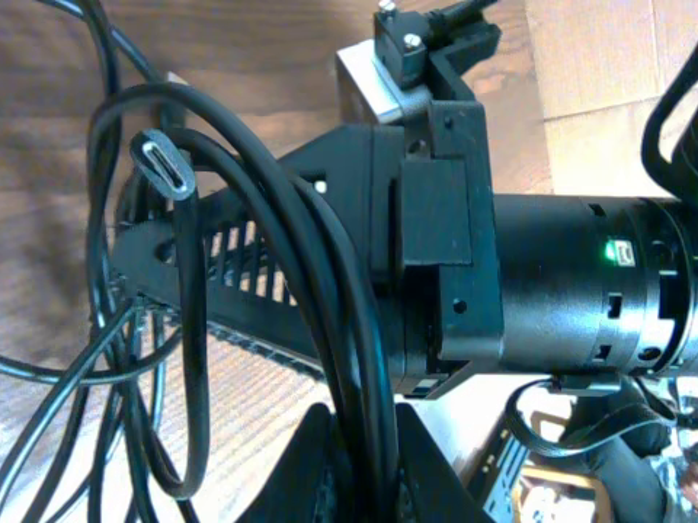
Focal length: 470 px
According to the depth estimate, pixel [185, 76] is 10.1 inches from the camera.
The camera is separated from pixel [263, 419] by 11.4 inches.
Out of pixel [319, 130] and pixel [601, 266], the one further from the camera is pixel [319, 130].
